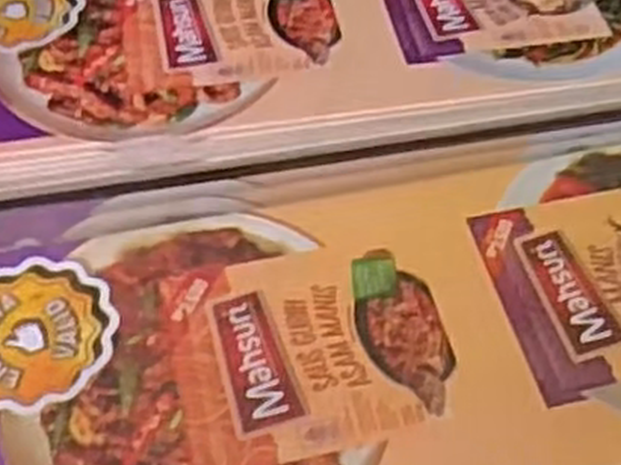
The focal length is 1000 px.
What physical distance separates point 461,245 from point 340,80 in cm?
8.7

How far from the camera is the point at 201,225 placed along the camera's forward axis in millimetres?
353

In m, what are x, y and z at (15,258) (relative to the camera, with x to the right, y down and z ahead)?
(-0.101, 0.009, 0.345)

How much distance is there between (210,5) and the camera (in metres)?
0.42

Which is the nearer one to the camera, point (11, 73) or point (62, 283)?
point (62, 283)

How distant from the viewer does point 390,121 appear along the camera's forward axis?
381mm

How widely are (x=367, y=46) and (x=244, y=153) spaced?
7.2 centimetres

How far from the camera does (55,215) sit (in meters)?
0.37

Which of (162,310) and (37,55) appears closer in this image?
(162,310)

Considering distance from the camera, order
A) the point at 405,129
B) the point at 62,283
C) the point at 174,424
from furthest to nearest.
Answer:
the point at 405,129, the point at 62,283, the point at 174,424

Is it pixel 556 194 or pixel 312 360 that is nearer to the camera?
pixel 312 360

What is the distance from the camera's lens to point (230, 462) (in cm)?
29.8

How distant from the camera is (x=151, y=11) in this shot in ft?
1.37

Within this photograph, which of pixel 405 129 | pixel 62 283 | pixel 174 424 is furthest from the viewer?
pixel 405 129

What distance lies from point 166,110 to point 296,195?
2.36 inches

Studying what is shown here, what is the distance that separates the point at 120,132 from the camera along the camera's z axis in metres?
0.37

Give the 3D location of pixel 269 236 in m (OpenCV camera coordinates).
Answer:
(-0.014, 0.001, 0.349)

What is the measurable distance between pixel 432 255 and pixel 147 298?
98 millimetres

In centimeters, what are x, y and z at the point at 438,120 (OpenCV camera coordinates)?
(4.9, -4.3, 38.0)

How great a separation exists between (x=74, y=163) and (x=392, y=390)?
14.4 centimetres

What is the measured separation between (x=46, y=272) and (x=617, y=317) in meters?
0.19

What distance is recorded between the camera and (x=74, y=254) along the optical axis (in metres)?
0.34

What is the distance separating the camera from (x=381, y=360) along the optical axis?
1.050ft
